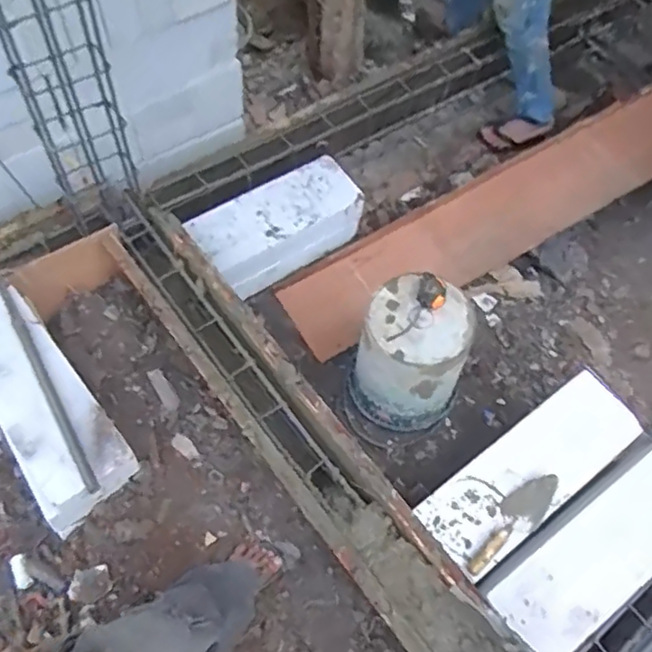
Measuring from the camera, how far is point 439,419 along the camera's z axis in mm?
1567

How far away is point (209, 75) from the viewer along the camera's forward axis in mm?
1713

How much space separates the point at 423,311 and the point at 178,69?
934 mm

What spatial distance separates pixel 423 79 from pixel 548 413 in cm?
108.0

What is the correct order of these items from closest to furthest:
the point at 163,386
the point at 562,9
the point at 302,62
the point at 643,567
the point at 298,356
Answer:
the point at 643,567 < the point at 163,386 < the point at 298,356 < the point at 562,9 < the point at 302,62

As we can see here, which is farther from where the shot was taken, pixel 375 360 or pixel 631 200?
pixel 631 200

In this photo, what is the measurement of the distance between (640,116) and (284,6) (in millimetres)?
1280

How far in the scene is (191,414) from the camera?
4.682 ft

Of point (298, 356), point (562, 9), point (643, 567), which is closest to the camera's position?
point (643, 567)

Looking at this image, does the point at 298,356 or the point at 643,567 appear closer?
the point at 643,567

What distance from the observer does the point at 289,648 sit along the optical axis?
1226 millimetres

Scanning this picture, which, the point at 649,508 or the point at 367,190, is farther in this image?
the point at 367,190

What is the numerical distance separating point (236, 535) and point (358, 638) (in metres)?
0.349

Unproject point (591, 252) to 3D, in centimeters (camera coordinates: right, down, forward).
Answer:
(79.0, -21.0, 186.9)

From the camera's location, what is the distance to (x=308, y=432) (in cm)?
135.8

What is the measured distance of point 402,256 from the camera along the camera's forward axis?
1739mm

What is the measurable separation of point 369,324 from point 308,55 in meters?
1.243

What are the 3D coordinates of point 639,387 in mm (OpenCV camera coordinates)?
(860, 178, 1681)

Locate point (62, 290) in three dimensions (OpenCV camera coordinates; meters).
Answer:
(-0.656, -0.084, 1.474)

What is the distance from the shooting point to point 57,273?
1454mm

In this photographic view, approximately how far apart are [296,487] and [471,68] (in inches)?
54.42

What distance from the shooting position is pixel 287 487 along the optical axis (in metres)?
1.277

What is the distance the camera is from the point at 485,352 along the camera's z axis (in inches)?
66.91
